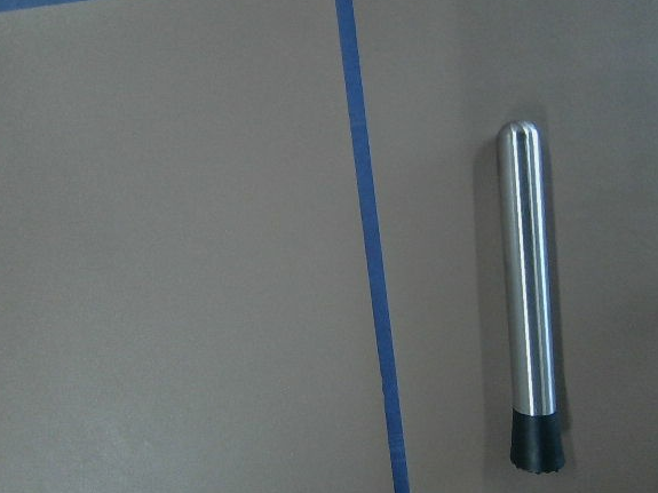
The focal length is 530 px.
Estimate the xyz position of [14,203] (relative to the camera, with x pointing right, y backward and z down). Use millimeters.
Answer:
(-188, -321, -26)

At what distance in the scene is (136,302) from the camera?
32.9cm

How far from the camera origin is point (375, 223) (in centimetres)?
32.4

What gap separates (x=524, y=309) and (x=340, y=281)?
111 millimetres

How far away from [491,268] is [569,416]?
4.42 inches

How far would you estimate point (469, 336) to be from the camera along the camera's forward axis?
1.095ft

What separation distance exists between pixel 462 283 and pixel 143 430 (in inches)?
8.75

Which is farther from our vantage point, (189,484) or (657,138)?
(189,484)

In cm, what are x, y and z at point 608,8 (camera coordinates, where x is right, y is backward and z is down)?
(16.4, -31.0, -14.0)

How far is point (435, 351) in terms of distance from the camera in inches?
13.17

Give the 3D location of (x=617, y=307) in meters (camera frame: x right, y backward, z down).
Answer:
(0.182, -0.332, 0.038)

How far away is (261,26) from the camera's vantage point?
310mm

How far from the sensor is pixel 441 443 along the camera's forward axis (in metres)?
0.34

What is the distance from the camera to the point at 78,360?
13.10 inches

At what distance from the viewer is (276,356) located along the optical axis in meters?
0.33

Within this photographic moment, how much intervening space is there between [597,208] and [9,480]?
0.41m

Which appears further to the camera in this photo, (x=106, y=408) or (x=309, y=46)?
(x=106, y=408)

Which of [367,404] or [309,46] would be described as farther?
[367,404]

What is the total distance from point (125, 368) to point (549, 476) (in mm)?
283

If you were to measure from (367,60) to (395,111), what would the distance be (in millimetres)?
34

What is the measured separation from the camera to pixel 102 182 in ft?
1.05
